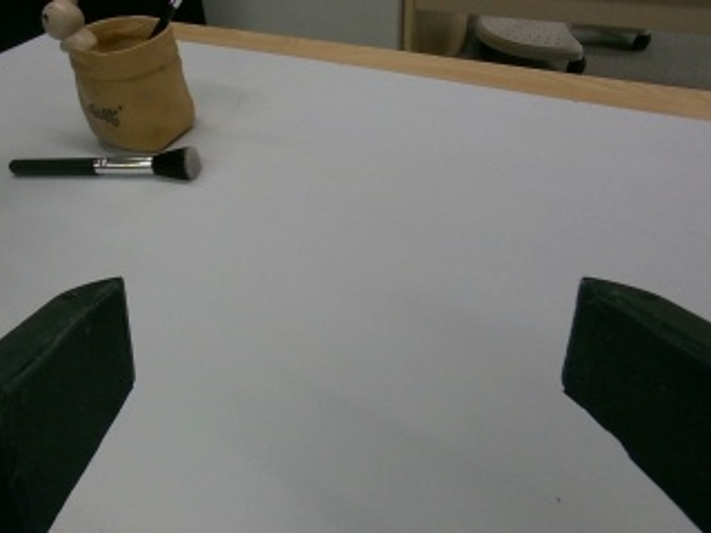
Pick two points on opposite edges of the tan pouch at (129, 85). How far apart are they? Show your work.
Actual size ≈ 7.4 cm
Opposite edges: (81, 99), (180, 71)
Size in pixels = √((180 - 81)² + (99 - 71)²) = 103 px
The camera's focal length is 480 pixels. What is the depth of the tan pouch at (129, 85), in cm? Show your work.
Depth = focal length · actual size / size in pixels = 480 · 7.4 / 103 = 34.5 cm
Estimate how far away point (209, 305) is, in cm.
25.0
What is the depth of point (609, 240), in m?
0.256
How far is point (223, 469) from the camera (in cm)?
18.7
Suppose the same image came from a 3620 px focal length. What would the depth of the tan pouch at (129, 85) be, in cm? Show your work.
Depth = focal length · actual size / size in pixels = 3620 · 7.4 / 103 = 260.1 cm
